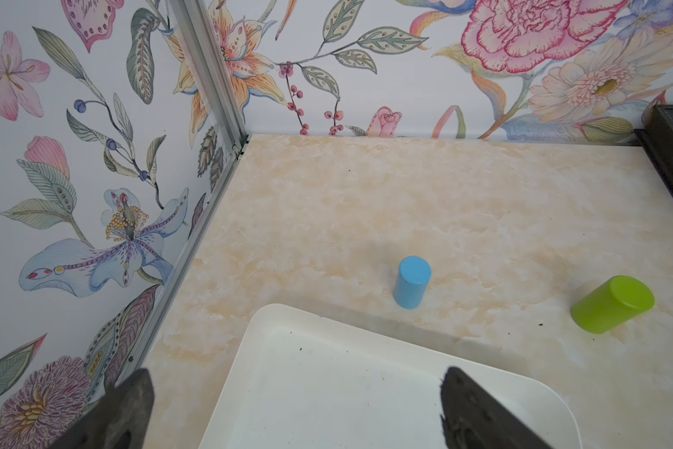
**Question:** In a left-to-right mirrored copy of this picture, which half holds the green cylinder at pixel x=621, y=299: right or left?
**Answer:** Left

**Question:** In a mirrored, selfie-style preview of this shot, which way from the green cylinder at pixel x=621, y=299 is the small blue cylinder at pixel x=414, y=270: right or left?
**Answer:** Right

